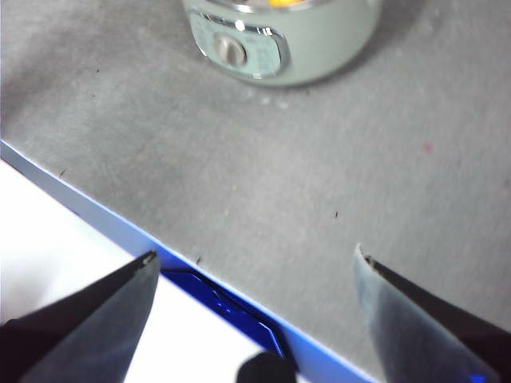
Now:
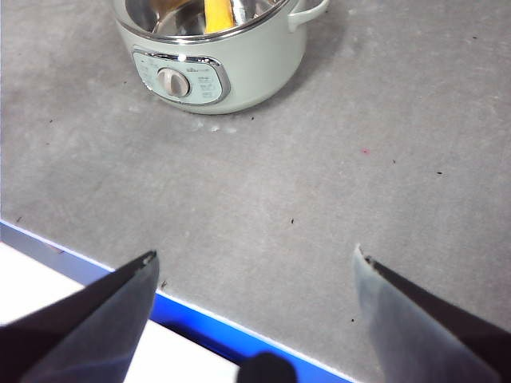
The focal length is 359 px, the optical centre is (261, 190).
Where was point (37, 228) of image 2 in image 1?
[80, 184]
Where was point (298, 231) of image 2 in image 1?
[341, 226]
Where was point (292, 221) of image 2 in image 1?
[336, 214]
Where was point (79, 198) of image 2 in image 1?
[122, 158]
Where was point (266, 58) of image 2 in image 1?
[335, 32]
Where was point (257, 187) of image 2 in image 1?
[304, 172]
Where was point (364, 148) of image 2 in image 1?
[427, 143]
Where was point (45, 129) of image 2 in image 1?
[92, 79]
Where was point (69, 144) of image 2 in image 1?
[115, 99]
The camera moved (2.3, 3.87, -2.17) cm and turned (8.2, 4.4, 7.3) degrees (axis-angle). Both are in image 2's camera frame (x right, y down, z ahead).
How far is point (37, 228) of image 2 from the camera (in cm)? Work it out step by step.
Same point in image 1: (80, 184)
Lens distortion: small
With the camera's turn undone = (80, 184) rotated by (-8.2, -4.4, -7.3) degrees = (45, 263)
Shift in y = 263 - 228 = 35 px
Pixels from centre = 263 - 190 = 73 px
Depth = (focal length · move down - pixels from centre · move ahead) / shift = (359 · 3.87 - 73 · (-2.17)) / 35 = (1389.33 - (-158.41)) / 35 = 1547.74 / 35 = 44.2 cm
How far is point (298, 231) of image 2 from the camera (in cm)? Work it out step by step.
Same point in image 1: (341, 226)
Lens distortion: small
With the camera's turn undone = (341, 226) rotated by (-8.2, -4.4, -7.3) degrees = (321, 269)
Shift in y = 269 - 231 = 38 px
Pixels from centre = 269 - 190 = 79 px
Depth = (focal length · move down - pixels from centre · move ahead) / shift = (359 · 3.87 - 79 · (-2.17)) / 38 = (1389.33 - (-171.43)) / 38 = 1560.76 / 38 = 41.1 cm
